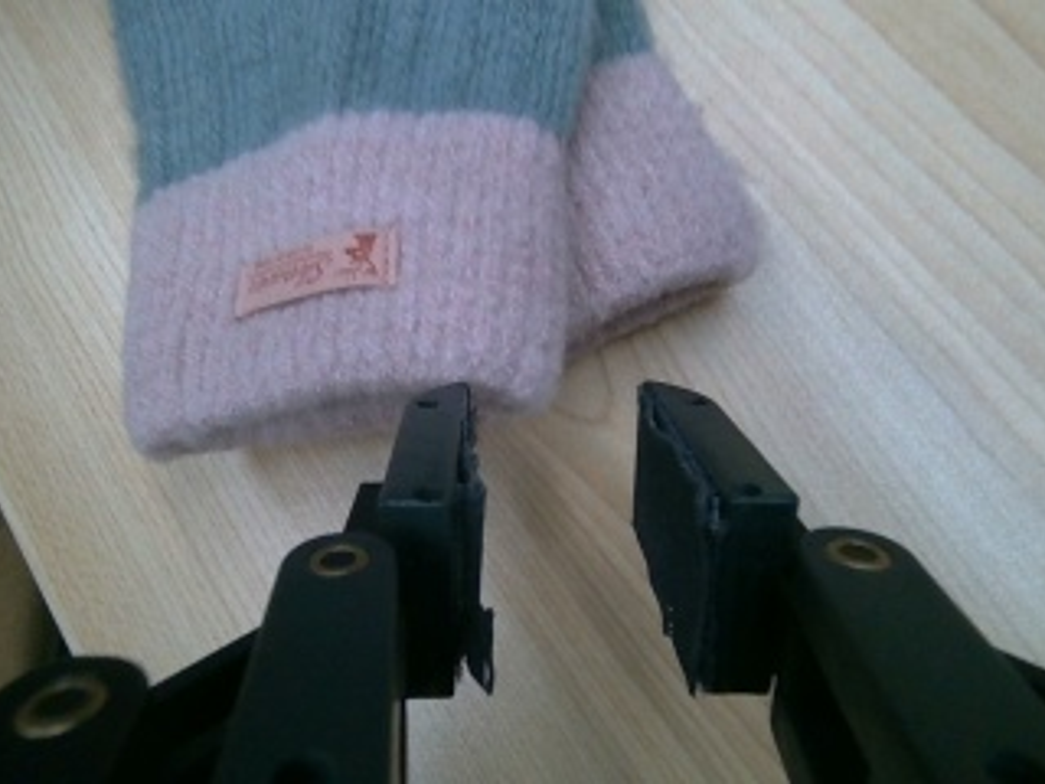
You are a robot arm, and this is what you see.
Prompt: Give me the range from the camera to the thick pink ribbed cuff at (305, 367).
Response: 11.9 cm

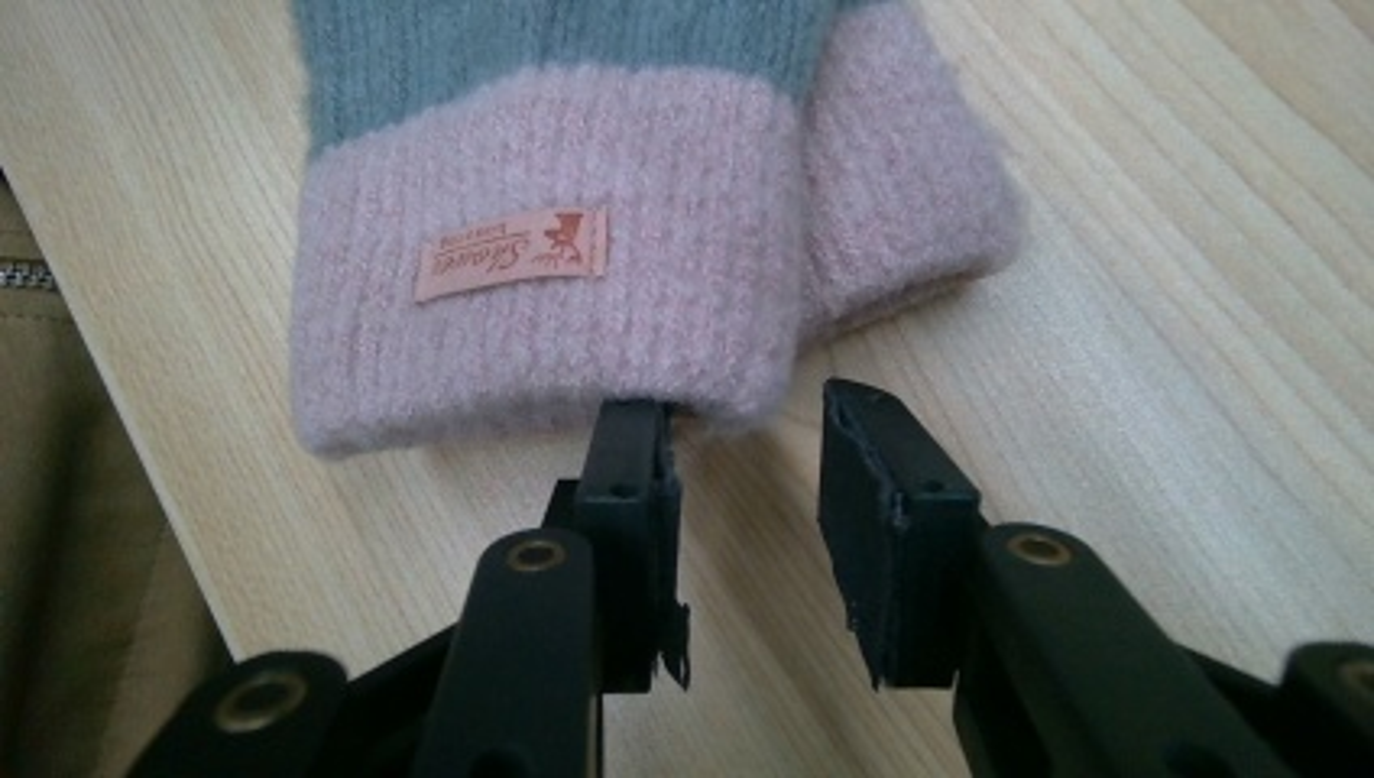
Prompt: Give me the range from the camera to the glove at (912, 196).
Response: 11.4 cm

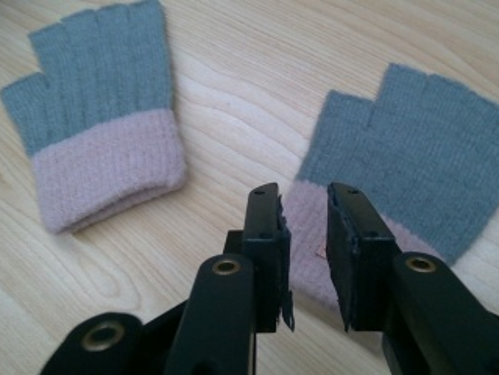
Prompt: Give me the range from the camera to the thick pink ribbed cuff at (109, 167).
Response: 19.1 cm

